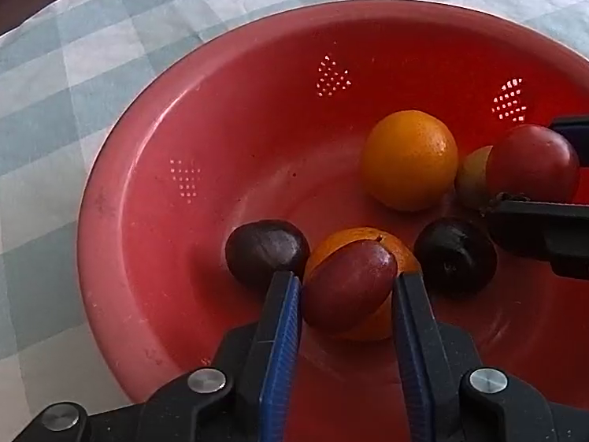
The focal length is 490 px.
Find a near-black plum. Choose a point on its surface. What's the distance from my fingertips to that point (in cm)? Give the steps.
Where the fingertips would meet: at (343, 291), depth ≈ 13.1 cm
Near-black plum: at (454, 254), depth ≈ 15.8 cm
Ahead = object depth - fingertip depth = 15.8 - 13.1 = 2.7 cm
Right of the fingertips ≈ 3.7 cm
Down from the fingertips ≈ -0.5 cm
Straight-line distance = sqrt(ahead^2 + right^2 + down^2) = sqrt(2.7^2 + 3.7^2 + (-0.5)^2) = 4.6 cm
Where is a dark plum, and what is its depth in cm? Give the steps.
Position in the image: (266, 252)
Edges: (230, 270), (303, 234)
Size in the image = sqrt((303 - 230)^2 + (270 - 234)^2) = 81 px
Actual size ≈ 2.8 cm
Depth = focal length * actual size / size in the image = 490 * 2.8 / 81 = 16.9 cm
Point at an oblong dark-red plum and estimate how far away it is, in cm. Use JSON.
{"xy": [348, 287], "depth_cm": 11.6}
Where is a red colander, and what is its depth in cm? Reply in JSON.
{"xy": [170, 165], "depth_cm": 16.5}
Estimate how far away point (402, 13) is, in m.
0.202
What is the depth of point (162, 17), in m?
0.308
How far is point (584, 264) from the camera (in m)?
0.109
